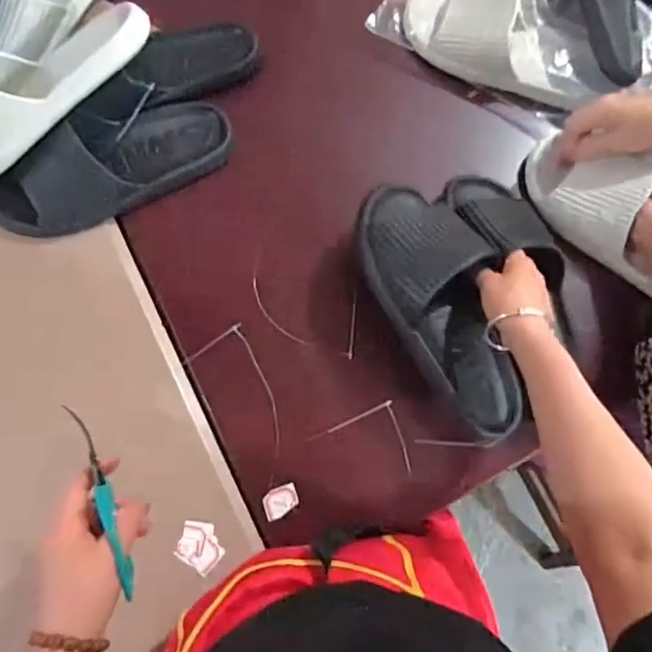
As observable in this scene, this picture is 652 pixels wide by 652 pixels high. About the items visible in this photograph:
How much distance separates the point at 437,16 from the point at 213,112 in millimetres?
318

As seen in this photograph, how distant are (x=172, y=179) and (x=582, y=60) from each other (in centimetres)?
50.3

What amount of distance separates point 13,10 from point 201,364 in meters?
0.432

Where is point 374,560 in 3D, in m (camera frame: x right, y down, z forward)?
(0.041, 0.191, 0.449)

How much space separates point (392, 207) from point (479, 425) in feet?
0.755

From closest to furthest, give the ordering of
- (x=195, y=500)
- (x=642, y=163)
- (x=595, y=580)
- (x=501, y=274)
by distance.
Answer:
(x=595, y=580), (x=501, y=274), (x=195, y=500), (x=642, y=163)

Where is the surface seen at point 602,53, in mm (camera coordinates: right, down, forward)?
(327, -323, 605)

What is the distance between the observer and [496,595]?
3.890ft

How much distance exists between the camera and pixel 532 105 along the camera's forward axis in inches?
25.69

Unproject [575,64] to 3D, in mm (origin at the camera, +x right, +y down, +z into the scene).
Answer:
(301, -315, 617)

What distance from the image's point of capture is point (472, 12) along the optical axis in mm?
626

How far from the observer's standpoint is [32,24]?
22.85 inches

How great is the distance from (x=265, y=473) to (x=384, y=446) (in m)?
0.124

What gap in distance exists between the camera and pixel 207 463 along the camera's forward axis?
0.558m

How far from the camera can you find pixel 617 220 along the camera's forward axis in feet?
1.851

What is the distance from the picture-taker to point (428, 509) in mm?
547

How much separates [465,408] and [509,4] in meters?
0.473

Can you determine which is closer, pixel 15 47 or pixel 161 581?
pixel 161 581

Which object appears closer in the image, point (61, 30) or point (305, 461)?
point (305, 461)

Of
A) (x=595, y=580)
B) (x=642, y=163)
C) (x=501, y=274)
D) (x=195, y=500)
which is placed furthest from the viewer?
(x=642, y=163)

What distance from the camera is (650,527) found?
342mm

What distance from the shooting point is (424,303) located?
0.501m
